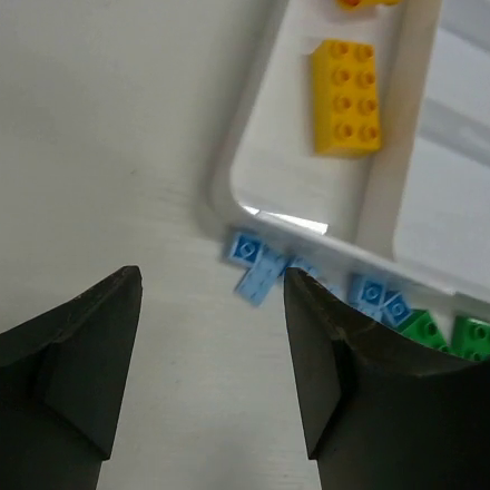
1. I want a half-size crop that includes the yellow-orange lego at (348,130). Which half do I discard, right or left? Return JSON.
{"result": "left"}
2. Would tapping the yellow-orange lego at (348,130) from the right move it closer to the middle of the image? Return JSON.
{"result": "yes"}
